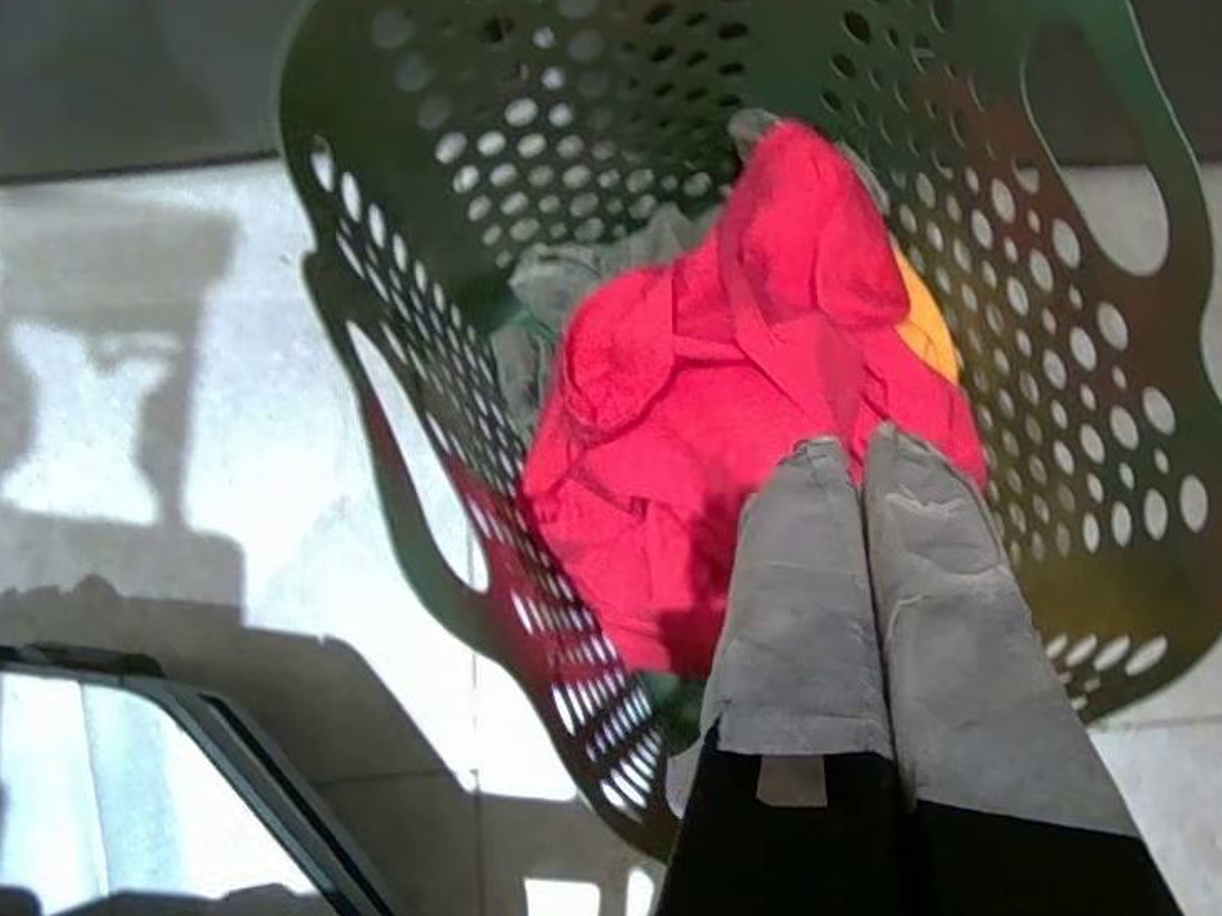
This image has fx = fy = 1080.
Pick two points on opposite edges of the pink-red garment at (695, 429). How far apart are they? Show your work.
Real size: about 22.4 cm
Opposite edges: (542, 533), (904, 289)
Size in pixels = sqrt((904 - 542)^2 + (533 - 289)^2) = 437 px
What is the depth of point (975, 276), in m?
0.549
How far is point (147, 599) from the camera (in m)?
0.664
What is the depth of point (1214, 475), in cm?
42.0
